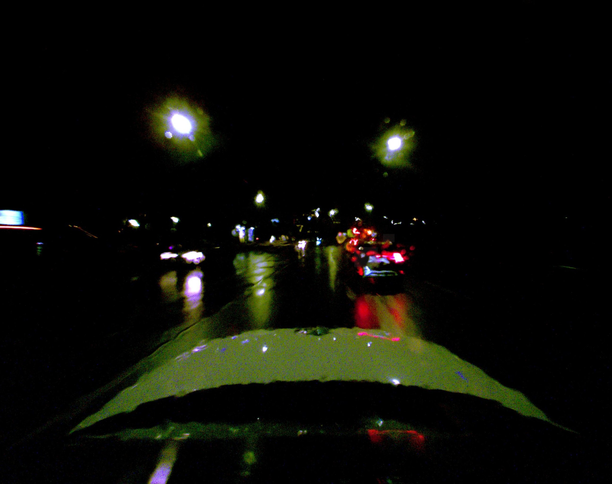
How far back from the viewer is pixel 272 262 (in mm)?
16745

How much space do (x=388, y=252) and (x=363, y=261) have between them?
830mm

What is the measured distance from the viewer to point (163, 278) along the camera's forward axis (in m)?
9.75

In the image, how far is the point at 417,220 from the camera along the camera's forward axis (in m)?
20.3

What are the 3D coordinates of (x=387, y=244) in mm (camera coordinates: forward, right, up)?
(7609, 2559, -134)

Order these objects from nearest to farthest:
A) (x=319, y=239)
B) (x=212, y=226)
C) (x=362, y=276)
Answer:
(x=362, y=276)
(x=319, y=239)
(x=212, y=226)

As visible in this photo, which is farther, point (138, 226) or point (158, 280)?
point (138, 226)

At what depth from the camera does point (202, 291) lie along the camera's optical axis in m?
7.24

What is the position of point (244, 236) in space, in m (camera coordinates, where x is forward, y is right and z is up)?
(73.11, -21.12, 1.17)

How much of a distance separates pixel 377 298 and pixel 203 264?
36.0 ft

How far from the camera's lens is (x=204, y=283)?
8483 millimetres

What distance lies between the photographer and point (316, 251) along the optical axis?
2205 inches

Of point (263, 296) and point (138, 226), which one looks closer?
point (263, 296)

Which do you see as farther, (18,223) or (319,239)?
(319,239)

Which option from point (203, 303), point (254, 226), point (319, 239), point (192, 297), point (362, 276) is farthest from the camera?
point (319, 239)

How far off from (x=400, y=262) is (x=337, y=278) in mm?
3148

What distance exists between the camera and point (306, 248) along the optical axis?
56459 millimetres

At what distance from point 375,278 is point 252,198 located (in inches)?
1381

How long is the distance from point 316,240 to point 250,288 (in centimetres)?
4866

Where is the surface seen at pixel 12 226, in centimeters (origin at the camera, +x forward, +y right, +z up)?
(1588, -2063, 94)

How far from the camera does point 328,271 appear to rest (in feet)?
39.1

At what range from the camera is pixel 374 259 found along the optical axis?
24.5 ft

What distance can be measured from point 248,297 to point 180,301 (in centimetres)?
170
